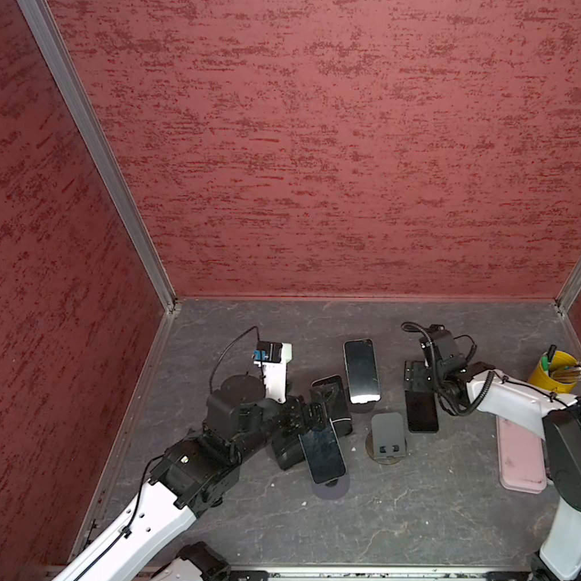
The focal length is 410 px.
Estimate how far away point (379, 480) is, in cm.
89.3
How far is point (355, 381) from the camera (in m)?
0.95
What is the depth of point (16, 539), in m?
0.70
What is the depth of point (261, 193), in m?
0.99
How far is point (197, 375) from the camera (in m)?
1.06
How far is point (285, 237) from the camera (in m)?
1.09
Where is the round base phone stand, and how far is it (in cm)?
(334, 488), 87.9 cm
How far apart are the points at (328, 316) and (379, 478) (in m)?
0.49
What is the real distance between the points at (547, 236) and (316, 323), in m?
0.67
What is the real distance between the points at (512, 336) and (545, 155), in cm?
46.6
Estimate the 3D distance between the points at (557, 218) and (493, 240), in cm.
15.9
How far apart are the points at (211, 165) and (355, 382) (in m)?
0.59
